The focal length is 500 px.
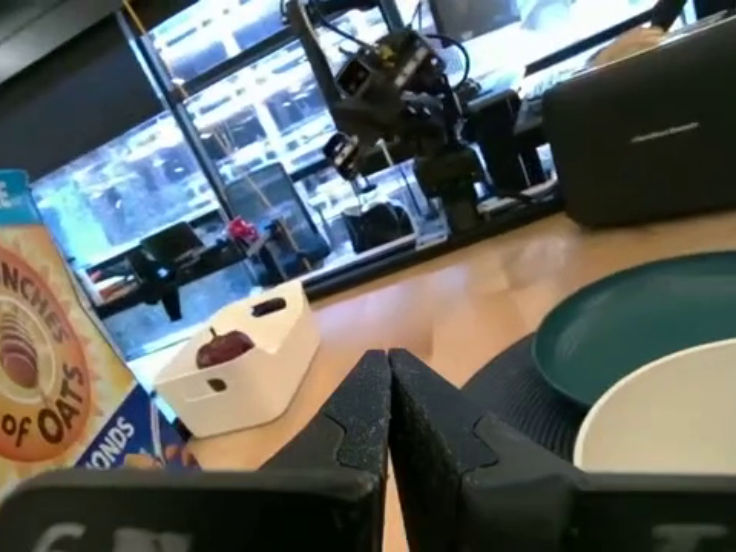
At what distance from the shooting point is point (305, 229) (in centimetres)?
355.1

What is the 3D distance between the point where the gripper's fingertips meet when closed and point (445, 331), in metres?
0.437

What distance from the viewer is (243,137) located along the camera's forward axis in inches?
142.11

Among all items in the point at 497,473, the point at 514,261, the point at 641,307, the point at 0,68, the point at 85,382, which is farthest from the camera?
the point at 0,68

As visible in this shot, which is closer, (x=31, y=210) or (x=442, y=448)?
(x=442, y=448)

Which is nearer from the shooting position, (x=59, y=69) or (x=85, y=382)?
(x=85, y=382)

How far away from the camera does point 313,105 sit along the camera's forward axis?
11.530ft

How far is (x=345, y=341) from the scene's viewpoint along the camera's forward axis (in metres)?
0.622

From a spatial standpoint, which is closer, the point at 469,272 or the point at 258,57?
the point at 469,272

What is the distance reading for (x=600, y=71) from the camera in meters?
0.528

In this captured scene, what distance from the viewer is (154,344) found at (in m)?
3.747

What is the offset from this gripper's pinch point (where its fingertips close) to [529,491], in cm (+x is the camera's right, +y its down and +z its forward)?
(1.1, -0.2, -6.6)

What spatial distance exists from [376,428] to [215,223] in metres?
3.929

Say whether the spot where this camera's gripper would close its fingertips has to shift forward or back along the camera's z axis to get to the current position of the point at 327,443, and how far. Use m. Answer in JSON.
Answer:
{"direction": "back", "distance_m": 0.046}

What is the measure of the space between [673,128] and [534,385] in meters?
0.314

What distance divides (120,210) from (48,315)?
3878 millimetres

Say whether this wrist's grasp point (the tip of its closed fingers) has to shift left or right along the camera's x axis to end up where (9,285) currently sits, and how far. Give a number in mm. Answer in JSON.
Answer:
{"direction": "left", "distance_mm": 244}

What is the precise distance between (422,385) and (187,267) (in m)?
2.300

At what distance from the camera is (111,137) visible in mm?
3603

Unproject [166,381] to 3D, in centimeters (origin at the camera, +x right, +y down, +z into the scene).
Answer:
(-21.2, 11.0, 50.7)

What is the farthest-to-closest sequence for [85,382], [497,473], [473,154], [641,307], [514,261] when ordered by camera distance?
[473,154] > [514,261] > [641,307] > [85,382] > [497,473]

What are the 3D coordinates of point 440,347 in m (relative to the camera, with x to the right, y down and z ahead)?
(0.073, 0.073, 0.509)

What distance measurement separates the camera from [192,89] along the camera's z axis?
11.515 ft

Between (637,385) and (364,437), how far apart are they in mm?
230

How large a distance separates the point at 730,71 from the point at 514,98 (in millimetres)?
713

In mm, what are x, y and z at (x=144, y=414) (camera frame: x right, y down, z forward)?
(-186, 116, 401)

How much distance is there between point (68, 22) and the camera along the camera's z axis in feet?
10.743
